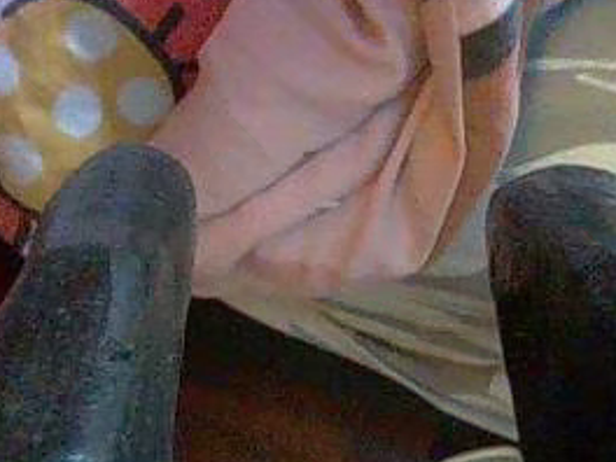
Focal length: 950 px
camera-to-point at (x=145, y=348) distance (cm) = 6.8
camera-to-point at (x=190, y=96) distance (cm) = 24.3
camera-to-point at (x=577, y=323) distance (cm) = 8.0
camera-to-point at (x=295, y=78) distance (cm) = 22.2
camera-to-point at (x=113, y=264) distance (cm) = 7.4
camera-to-point at (x=598, y=323) distance (cm) = 7.6
the point at (x=243, y=45) distance from lens (cm) = 22.7
